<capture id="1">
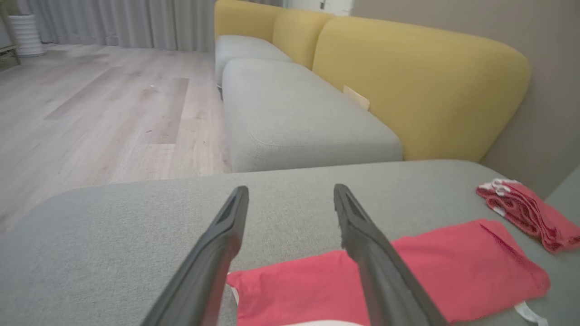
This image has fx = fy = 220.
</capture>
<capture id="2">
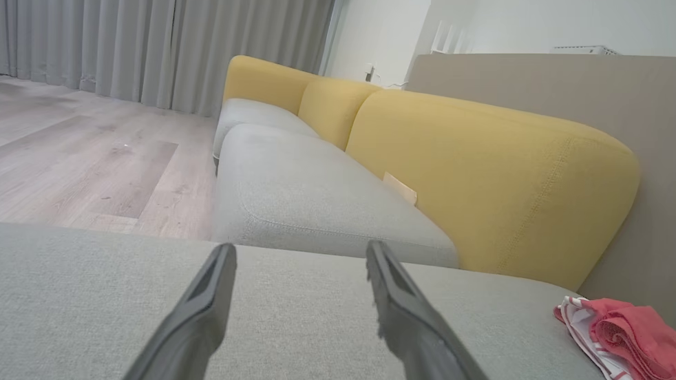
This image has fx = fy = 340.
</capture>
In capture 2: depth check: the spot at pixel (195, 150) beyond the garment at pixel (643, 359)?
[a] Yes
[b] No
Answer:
a
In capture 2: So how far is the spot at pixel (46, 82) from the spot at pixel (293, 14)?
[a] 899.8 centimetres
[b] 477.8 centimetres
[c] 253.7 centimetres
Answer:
c
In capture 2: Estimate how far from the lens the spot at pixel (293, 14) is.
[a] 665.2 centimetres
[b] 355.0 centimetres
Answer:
b
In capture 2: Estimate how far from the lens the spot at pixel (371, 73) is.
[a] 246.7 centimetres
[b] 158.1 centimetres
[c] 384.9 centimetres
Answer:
a
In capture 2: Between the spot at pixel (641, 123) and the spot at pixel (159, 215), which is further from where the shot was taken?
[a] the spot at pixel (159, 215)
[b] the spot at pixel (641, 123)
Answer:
a
